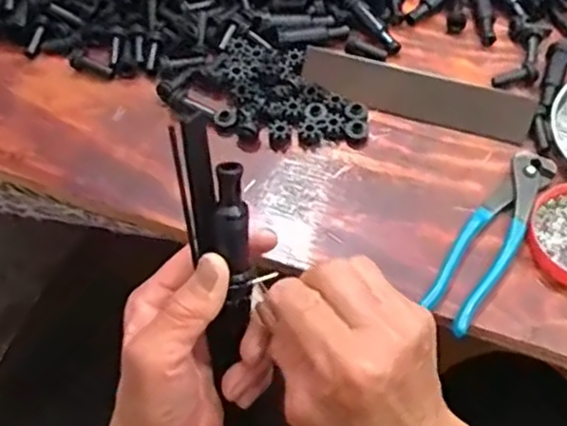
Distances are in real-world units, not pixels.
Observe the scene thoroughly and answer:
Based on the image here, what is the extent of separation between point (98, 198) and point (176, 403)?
0.240 meters

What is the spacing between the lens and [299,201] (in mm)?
532

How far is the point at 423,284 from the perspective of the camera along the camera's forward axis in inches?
19.10

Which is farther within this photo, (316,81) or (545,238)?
(316,81)

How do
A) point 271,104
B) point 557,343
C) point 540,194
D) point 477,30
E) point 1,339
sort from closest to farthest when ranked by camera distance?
point 557,343 → point 540,194 → point 271,104 → point 477,30 → point 1,339

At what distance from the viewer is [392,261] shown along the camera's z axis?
0.500m

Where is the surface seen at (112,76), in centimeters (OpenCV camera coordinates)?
(-14.9, -11.9, 60.4)

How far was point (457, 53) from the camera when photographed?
615 mm

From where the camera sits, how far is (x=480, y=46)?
0.621m

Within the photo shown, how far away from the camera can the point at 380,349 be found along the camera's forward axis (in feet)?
1.020

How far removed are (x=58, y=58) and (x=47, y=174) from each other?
0.402 ft

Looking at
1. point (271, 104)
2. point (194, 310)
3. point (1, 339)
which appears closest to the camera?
point (194, 310)

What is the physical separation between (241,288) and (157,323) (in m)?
0.046

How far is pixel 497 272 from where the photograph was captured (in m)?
0.476

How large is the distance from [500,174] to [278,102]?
0.188 metres

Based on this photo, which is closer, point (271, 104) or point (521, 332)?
point (521, 332)

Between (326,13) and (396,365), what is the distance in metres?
0.405

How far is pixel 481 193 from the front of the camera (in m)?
0.527

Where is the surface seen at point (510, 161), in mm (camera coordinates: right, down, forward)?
(180, -41, 536)

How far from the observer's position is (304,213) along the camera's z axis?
0.527 m

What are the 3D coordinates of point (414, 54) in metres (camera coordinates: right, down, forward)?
(0.119, -0.143, 0.616)

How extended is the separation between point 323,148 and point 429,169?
0.087 m
